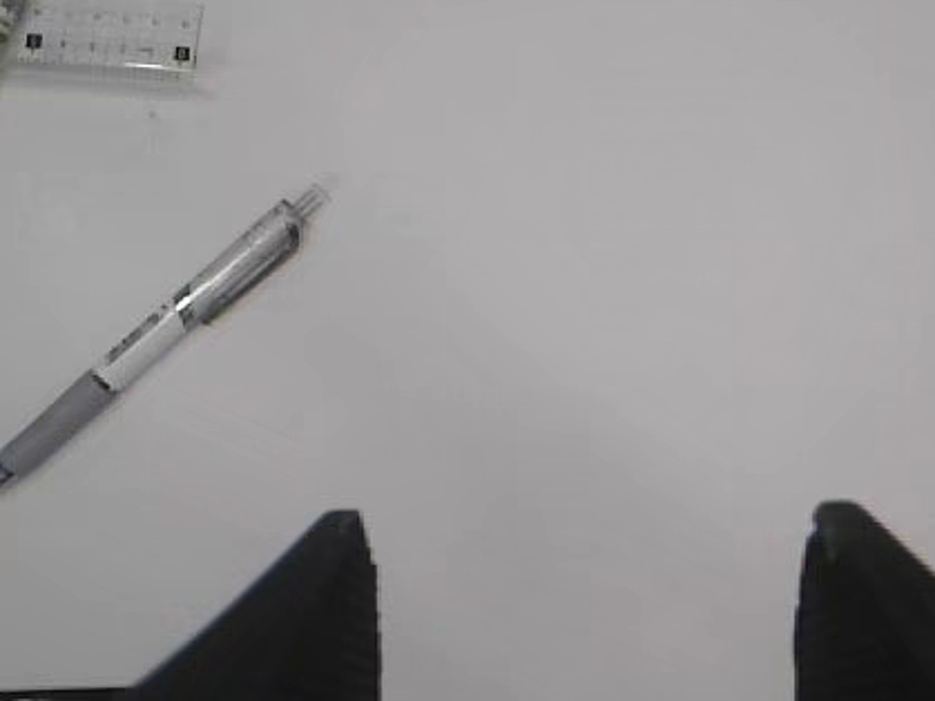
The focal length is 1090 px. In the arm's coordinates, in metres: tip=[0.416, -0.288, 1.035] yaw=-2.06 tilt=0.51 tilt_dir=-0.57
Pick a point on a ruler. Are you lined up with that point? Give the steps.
Ruler: at (70, 36)
Going straight down, the gripper lands at: (535, 439)
Offset right in the picture ≈ -0.160 m
Offset up in the picture ≈ 0.141 m
Picture right, in the arm's axes = (cos(yaw), sin(yaw)) = (cos(-2.06), sin(-2.06)) = (-0.470, -0.883)
Picture up, in the arm's axes = (-sin(yaw), cos(yaw)) = (0.883, -0.470)
Move = offset right × picture right + offset up × picture up = -0.160 × (-0.470, -0.883) + 0.141 × (0.883, -0.470) = (0.200, 0.075) m
New position = tip + move = (0.416, -0.288) + (0.200, 0.075) = (0.616, -0.213) m
Length of the move = √(0.200² + 0.075²) = 0.214 m
Lined up (within 0.02 m)? 0.214 ≥ 0.02, so no
